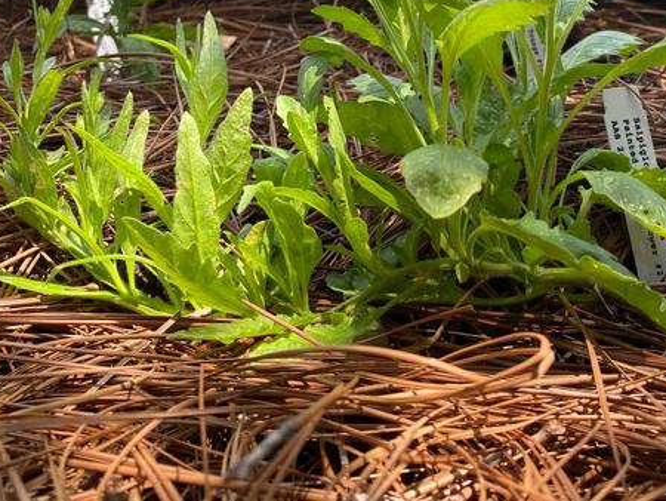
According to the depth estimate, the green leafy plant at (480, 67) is 27.1 inches from the camera.
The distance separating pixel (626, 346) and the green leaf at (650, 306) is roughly 1.5 inches.
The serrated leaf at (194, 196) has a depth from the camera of 25.9 inches.
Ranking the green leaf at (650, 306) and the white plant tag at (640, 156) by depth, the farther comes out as the white plant tag.
